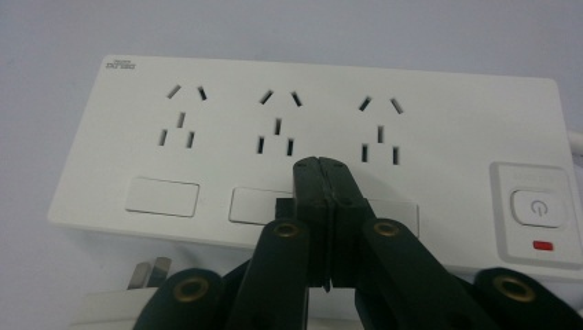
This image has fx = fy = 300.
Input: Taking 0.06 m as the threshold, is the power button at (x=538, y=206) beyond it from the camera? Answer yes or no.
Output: yes
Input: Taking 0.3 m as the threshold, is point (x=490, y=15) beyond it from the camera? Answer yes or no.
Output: no
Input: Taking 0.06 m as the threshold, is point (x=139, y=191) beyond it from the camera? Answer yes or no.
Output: yes
